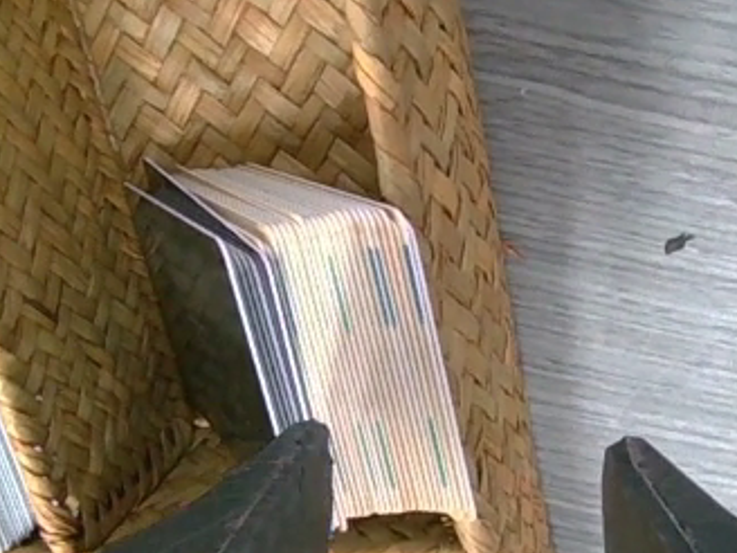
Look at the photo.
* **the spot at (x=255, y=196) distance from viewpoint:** 0.184 metres
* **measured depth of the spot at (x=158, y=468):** 0.224 metres
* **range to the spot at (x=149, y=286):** 0.232 metres
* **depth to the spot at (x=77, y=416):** 0.202 metres
